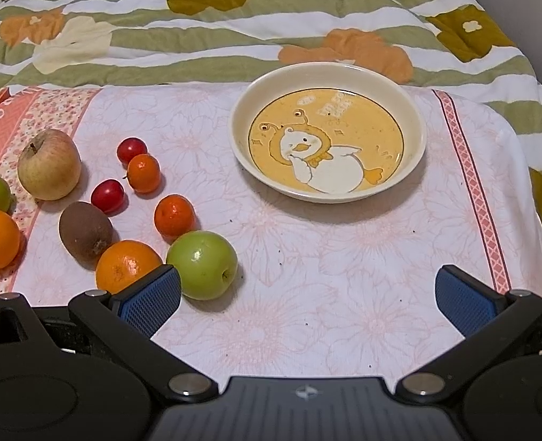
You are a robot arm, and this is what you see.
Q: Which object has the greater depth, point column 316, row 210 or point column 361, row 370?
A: Point column 316, row 210.
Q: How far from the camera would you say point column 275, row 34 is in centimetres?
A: 83.6 cm.
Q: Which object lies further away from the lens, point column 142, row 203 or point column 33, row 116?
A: Point column 33, row 116.
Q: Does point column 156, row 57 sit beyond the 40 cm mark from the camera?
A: Yep.
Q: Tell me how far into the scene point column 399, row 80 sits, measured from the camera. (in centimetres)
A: 73.4 cm.
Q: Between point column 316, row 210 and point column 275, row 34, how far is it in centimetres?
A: 62.7 cm.
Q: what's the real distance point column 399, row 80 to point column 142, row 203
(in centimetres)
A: 58.5 cm.
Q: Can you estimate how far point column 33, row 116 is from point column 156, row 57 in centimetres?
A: 43.9 cm.
